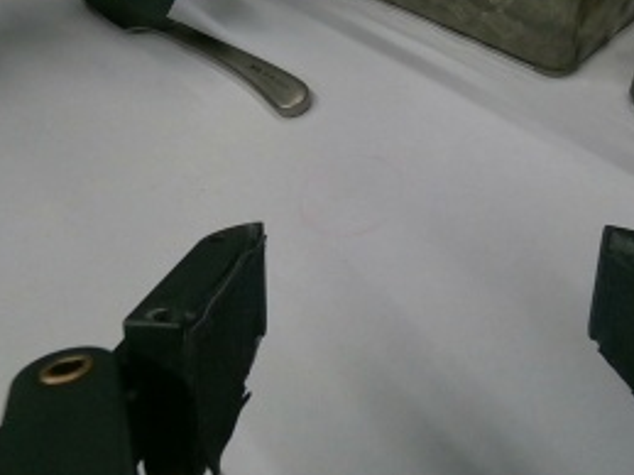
Comparing the spot at (341,405) and the spot at (79,378), the smaller distance from the camera belongs to the spot at (79,378).
A straight line from the spot at (184,74) to the spot at (596,20) would be 18.9 cm long.
The range from the camera to the spot at (184,74) is 26.8 cm.
Between the spot at (593,172) and the spot at (175,126), the one more in the foreground is the spot at (593,172).
The camera sees the spot at (596,20) at a depth of 19.7 cm.
A string stretched from the spot at (593,172) to the spot at (275,221) would measure 11.5 cm.
From the lens, the spot at (275,221) is about 19.7 cm away.
